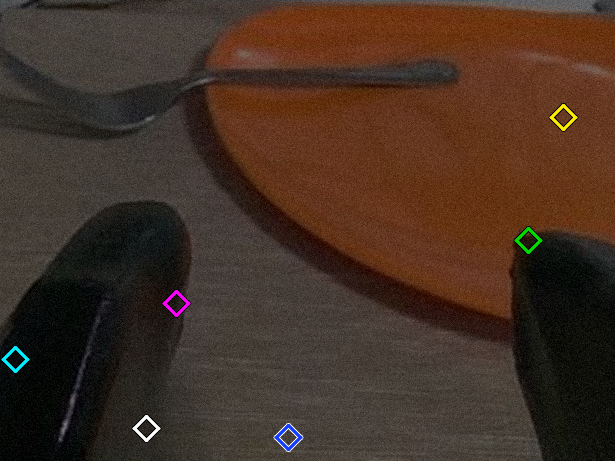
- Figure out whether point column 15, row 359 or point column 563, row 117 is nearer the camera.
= point column 15, row 359
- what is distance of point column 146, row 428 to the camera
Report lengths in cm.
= 8.5
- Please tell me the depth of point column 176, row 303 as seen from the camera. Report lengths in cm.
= 10.0
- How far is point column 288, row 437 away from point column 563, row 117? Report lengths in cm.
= 19.3
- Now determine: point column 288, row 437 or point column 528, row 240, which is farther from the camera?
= point column 288, row 437
